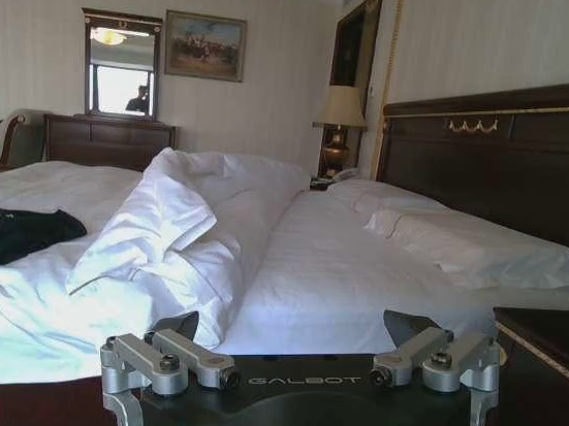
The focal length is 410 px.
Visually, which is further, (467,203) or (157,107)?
(157,107)

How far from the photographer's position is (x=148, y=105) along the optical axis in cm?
408.3

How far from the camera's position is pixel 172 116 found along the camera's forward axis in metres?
4.168

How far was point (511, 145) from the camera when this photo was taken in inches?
64.01

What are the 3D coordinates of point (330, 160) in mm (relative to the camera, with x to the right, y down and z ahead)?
(361, -411, 3232)

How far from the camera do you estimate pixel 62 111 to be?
3.982m

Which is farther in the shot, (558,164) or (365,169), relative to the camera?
(365,169)

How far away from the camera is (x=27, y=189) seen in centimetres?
151.8

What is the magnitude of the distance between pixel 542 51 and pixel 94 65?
147.80 inches

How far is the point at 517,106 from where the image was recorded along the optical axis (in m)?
1.594

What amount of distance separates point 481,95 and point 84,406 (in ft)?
6.121

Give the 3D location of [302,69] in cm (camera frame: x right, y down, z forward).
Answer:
(17.8, -149.0, 428.9)

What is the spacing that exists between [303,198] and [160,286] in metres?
1.618

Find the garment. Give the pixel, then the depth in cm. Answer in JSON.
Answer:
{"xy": [3, 234], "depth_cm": 88.6}

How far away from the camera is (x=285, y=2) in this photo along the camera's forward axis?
162.39 inches

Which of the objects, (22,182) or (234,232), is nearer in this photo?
(234,232)

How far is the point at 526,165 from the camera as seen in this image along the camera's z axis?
5.076ft

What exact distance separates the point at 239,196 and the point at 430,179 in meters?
1.292
